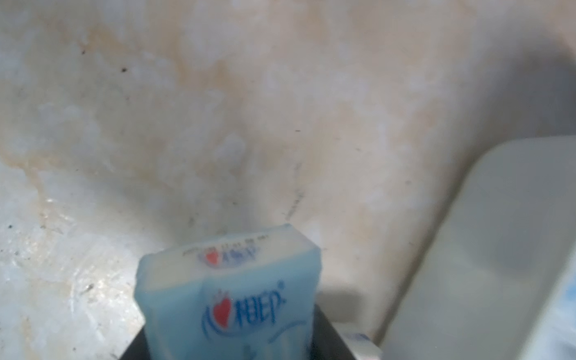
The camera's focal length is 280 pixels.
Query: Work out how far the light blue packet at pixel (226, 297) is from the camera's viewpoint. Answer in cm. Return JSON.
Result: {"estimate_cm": 6.6}
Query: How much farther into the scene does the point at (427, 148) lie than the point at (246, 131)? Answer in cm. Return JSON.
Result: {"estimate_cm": 4.3}
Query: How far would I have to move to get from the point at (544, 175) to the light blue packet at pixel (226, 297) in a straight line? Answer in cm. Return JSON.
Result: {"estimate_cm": 15.6}
